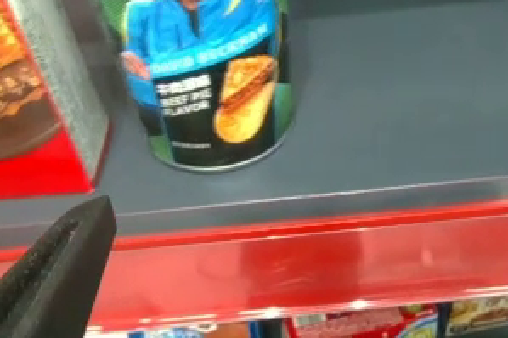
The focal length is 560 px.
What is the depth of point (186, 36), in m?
0.190
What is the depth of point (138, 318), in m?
0.229
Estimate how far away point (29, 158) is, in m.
0.215
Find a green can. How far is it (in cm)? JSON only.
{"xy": [192, 0], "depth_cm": 18.1}
